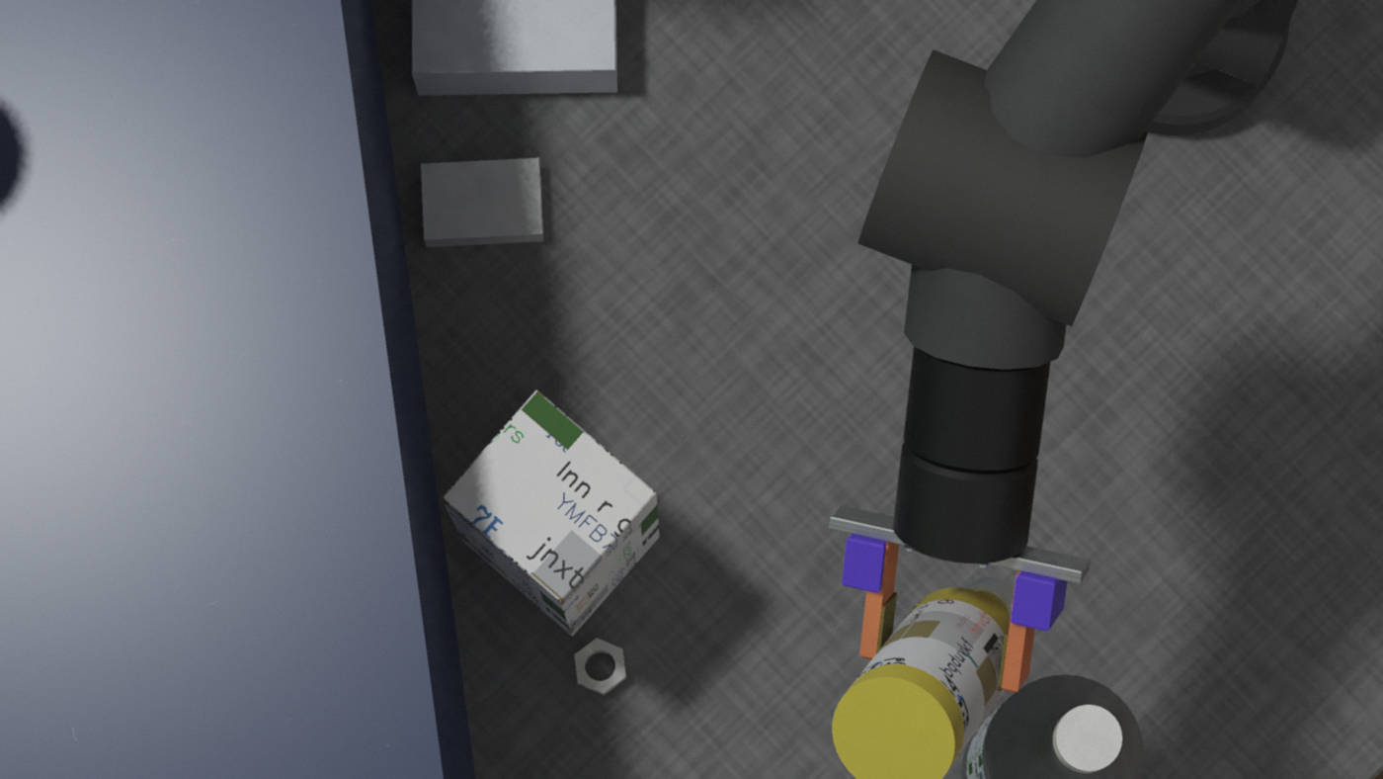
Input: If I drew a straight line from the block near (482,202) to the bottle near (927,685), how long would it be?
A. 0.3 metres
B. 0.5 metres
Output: B.
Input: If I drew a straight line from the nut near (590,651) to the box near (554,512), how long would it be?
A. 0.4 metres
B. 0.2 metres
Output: B.
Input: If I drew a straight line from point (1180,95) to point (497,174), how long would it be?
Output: 0.4 metres.
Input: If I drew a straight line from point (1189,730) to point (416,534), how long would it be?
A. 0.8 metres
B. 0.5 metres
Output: B.
